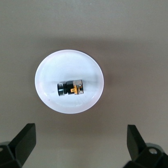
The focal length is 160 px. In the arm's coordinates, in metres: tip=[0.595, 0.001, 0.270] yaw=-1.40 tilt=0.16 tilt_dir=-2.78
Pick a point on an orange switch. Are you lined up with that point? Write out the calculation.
Orange switch: at (70, 88)
Going straight down, the gripper lands at: (85, 66)
Gap right in the picture ≈ -0.037 m
Gap up in the picture ≈ -0.050 m
Picture right, in the arm's axes = (cos(yaw), sin(yaw)) = (cos(-1.40), sin(-1.40)) = (0.170, -0.985)
Picture up, in the arm's axes = (-sin(yaw), cos(yaw)) = (0.985, 0.170)
Move = gap right * picture right + gap up * picture up = -0.037 * (0.170, -0.985) + (-0.050) * (0.985, 0.170) = (-0.056, 0.028) m
Goal = tip + move = (0.595, 0.001) + (-0.056, 0.028) = (0.539, 0.029) m
Distance to move = sqrt((-0.056)^2 + 0.028^2) = 0.063 m
Lined up (within 0.02 m)? 0.063 >= 0.02, so no
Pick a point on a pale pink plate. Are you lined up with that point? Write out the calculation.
Pale pink plate: at (68, 65)
Going straight down, the gripper lands at: (85, 66)
Gap right in the picture ≈ -0.044 m
Gap up in the picture ≈ 0.004 m
Picture right, in the arm's axes = (cos(yaw), sin(yaw)) = (cos(-1.40), sin(-1.40)) = (0.170, -0.985)
Picture up, in the arm's axes = (-sin(yaw), cos(yaw)) = (0.985, 0.170)
Move = gap right * picture right + gap up * picture up = -0.044 * (0.170, -0.985) + 0.004 * (0.985, 0.170) = (-0.004, 0.044) m
Goal = tip + move = (0.595, 0.001) + (-0.004, 0.044) = (0.591, 0.045) m
Distance to move = sqrt((-0.004)^2 + 0.044^2) = 0.044 m
Lined up (within 0.02 m)? 0.044 >= 0.02, so no
